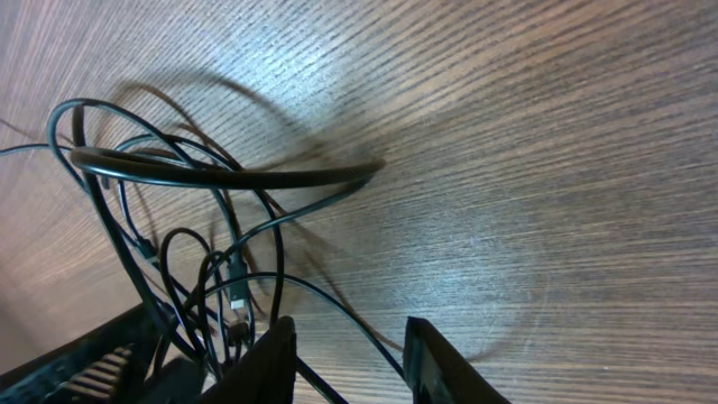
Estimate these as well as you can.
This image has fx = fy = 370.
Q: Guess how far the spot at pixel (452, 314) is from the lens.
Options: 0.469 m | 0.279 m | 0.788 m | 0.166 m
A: 0.166 m
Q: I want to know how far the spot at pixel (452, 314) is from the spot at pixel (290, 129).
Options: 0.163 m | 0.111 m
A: 0.111 m
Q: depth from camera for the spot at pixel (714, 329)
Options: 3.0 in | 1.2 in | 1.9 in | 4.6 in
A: 4.6 in
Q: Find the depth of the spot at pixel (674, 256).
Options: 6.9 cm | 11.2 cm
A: 11.2 cm
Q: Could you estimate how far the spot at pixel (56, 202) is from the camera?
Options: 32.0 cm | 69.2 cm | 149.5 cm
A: 32.0 cm
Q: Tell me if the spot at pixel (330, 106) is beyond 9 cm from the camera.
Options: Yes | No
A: Yes
